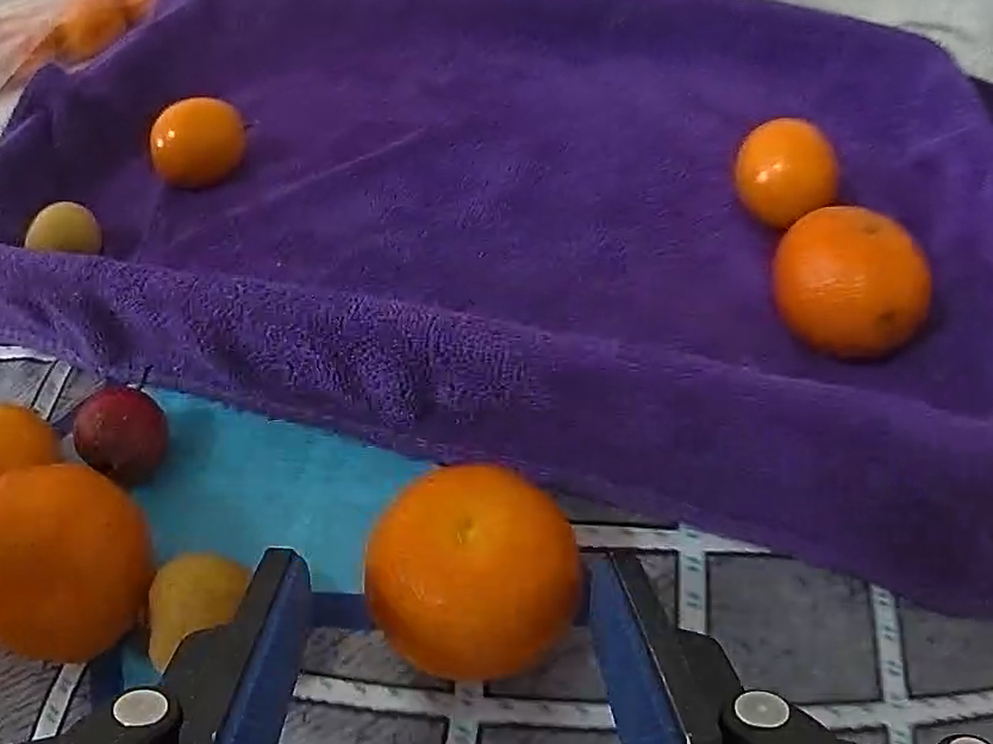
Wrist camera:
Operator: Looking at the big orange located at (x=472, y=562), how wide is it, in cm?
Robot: 3.5 cm
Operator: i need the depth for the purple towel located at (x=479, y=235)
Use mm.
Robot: 206 mm
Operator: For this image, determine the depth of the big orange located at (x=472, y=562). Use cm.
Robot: 10.9 cm
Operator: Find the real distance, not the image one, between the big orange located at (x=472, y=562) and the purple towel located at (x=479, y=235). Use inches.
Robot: 4.7 in
